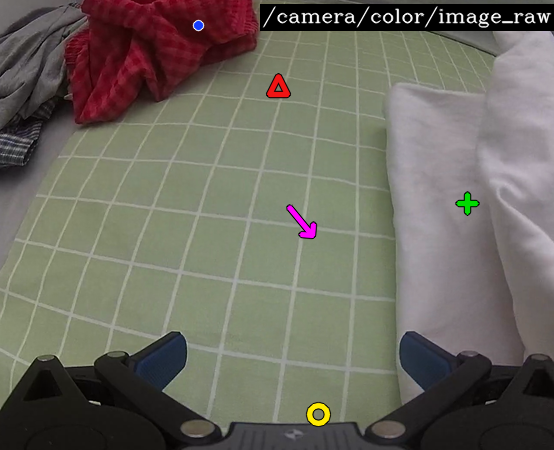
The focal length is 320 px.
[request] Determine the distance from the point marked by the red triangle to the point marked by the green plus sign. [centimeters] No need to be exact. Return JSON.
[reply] {"value_cm": 22}
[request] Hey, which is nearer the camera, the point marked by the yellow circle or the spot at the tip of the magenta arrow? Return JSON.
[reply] {"value": "point marked by the yellow circle"}
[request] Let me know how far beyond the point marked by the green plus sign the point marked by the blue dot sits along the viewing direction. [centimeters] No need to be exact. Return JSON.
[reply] {"value_cm": 7}
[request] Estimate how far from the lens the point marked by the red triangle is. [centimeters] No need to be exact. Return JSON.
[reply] {"value_cm": 32}
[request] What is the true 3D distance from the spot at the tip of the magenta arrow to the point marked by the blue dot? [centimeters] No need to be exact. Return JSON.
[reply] {"value_cm": 24}
